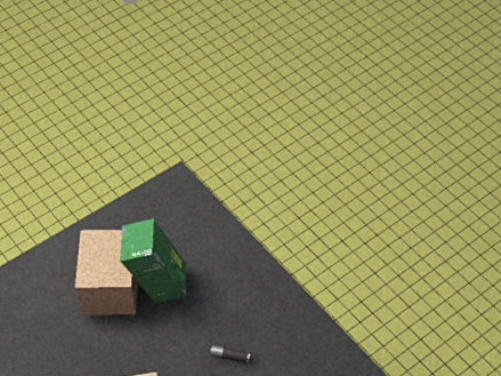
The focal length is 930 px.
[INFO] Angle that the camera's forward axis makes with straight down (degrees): 38
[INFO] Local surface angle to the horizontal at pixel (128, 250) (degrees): 20
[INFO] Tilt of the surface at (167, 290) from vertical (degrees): 0
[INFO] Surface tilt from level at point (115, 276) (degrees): 0
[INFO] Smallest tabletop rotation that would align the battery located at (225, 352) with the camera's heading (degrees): 78
